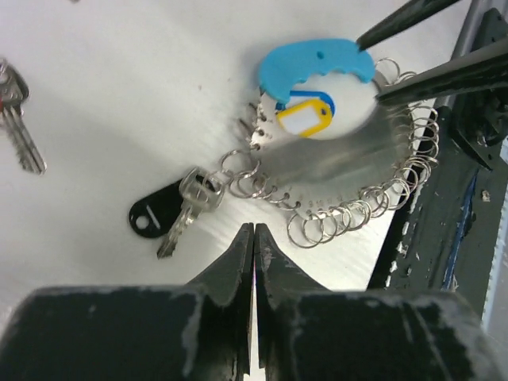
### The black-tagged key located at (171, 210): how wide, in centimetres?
2.8

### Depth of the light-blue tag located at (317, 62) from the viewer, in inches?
8.6

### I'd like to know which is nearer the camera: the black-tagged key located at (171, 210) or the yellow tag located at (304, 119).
black-tagged key

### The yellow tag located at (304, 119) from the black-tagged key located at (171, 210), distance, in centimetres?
10.7

